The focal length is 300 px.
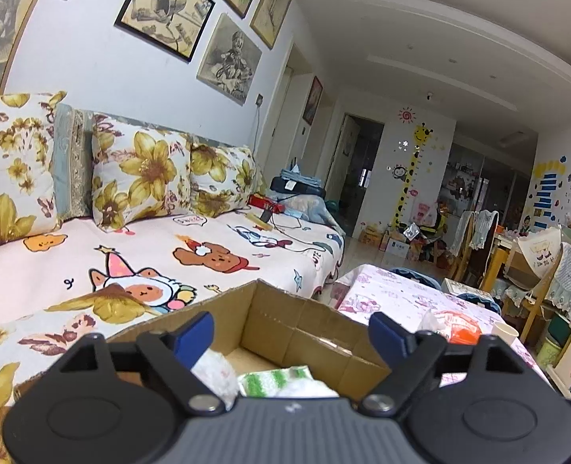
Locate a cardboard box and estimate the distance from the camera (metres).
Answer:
(294, 325), 0.303 metres

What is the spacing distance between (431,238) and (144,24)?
145.64 inches

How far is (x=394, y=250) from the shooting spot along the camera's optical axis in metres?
3.647

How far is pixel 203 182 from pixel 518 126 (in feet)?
11.092

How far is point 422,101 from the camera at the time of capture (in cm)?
315.9

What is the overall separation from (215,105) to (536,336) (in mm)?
2563

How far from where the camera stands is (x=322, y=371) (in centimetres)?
29.1

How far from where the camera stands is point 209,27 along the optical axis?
1.154 m

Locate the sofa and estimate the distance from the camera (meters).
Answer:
(222, 262), 0.834 meters

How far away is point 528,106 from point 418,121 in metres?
1.622

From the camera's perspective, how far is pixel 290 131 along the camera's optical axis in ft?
8.974

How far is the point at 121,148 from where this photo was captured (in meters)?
0.736

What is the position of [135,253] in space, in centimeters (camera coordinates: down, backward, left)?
(4.9, -67.3, 37.3)

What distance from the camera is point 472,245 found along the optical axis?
6.235 feet

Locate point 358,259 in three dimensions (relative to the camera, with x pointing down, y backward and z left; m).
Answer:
(0.282, -3.002, -0.751)

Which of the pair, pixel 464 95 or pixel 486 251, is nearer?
pixel 486 251

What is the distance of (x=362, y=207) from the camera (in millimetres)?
3853

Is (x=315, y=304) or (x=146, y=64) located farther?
(x=146, y=64)

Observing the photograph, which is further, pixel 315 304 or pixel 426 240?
pixel 426 240
